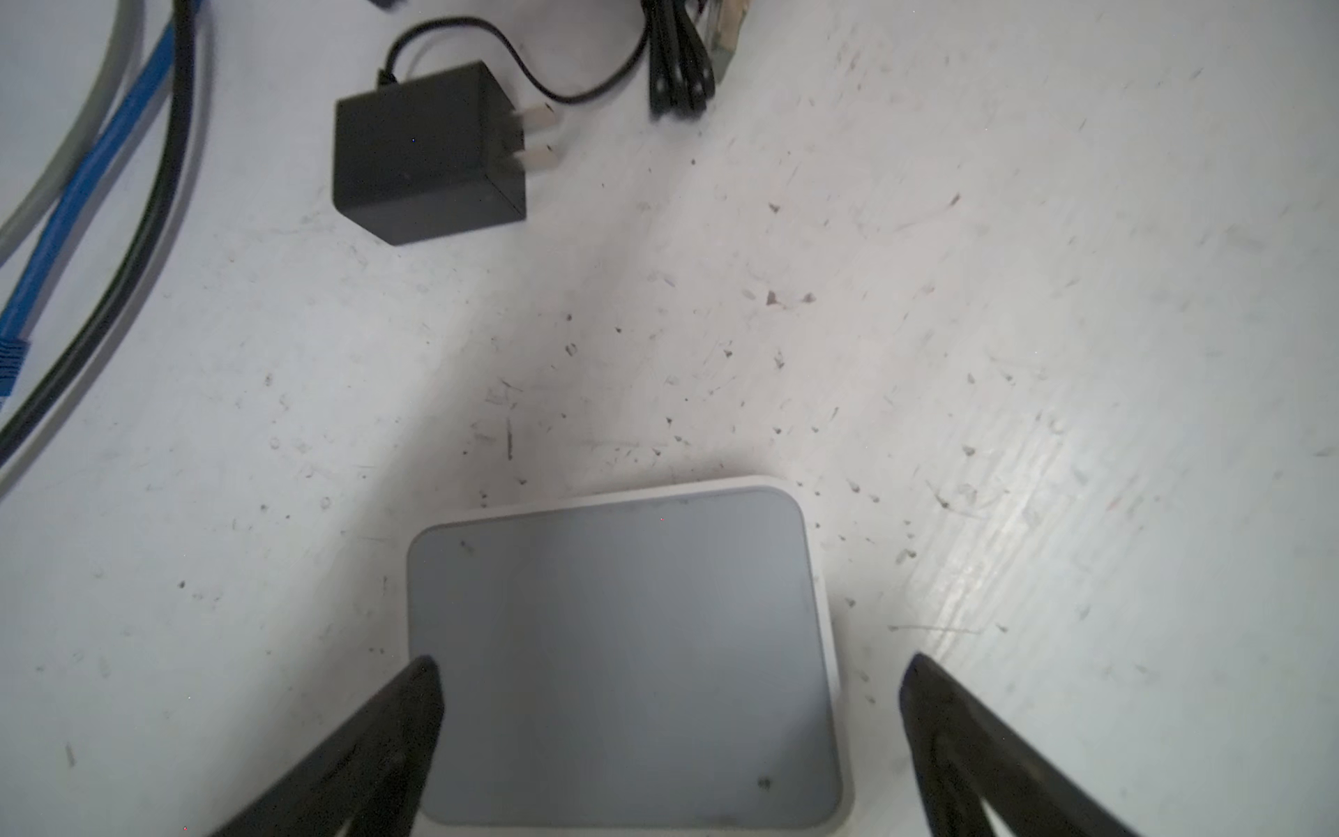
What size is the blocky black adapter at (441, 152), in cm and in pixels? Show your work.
Physical size ≈ 5.6 cm
Edge pixels: (332, 174), (524, 136)
Size in pixels = √((524 − 332)² + (174 − 136)²) = 196 px
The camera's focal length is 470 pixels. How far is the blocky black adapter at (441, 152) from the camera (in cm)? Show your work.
Distance from the camera = focal length × physical size / size in pixels = 470 × 5.6 / 196 = 13.4 cm
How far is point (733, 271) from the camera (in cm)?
13.5
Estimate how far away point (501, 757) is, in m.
0.11
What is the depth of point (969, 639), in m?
0.11
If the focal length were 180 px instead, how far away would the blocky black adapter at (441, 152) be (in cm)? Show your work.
Distance from the camera = focal length × physical size / size in pixels = 180 × 5.6 / 196 = 5.1 cm
